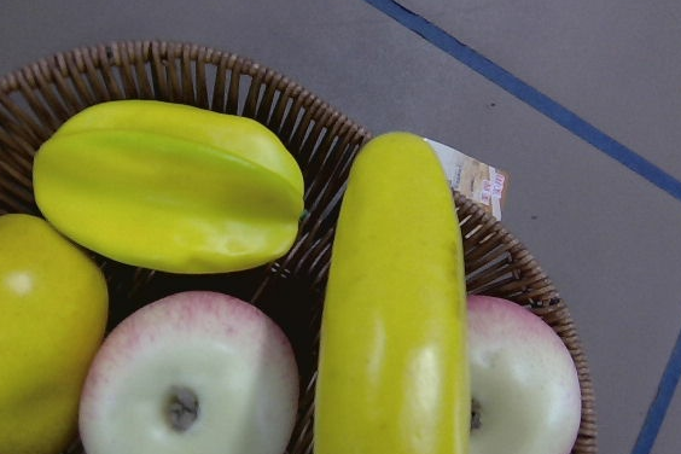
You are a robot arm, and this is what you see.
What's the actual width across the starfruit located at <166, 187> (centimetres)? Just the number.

6.5

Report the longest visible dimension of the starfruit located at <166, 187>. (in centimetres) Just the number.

10.3

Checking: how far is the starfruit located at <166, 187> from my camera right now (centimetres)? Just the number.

20.4

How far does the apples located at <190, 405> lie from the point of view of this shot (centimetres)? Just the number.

18.5

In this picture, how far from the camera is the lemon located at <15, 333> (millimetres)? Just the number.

182

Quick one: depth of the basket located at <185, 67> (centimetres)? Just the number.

23.4

